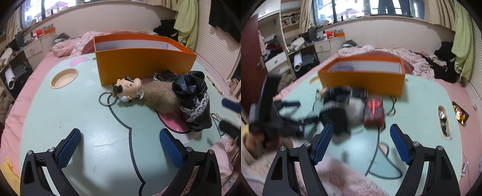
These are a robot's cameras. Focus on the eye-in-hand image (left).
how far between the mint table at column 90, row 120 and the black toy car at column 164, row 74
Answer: approximately 15.7 cm
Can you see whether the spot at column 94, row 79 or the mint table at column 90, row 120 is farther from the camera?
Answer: the spot at column 94, row 79
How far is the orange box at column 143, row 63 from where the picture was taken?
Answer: approximately 14.9 cm
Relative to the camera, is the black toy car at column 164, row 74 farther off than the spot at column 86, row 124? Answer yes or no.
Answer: yes
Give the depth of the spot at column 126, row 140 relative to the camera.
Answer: approximately 11.3 cm
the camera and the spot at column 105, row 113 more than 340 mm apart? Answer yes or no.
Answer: no
